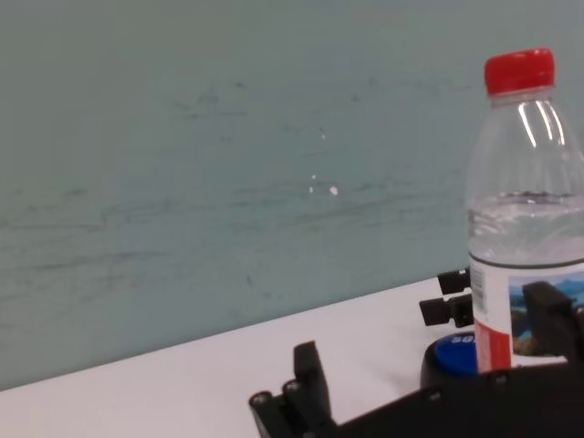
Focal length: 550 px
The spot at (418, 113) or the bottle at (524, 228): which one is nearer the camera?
the bottle at (524, 228)
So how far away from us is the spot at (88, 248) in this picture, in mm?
496 millimetres
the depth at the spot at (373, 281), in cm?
61.8 centimetres
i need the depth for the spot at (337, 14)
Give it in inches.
21.6 inches
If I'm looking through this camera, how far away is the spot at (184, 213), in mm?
523 millimetres
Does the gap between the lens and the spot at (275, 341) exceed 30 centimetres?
yes
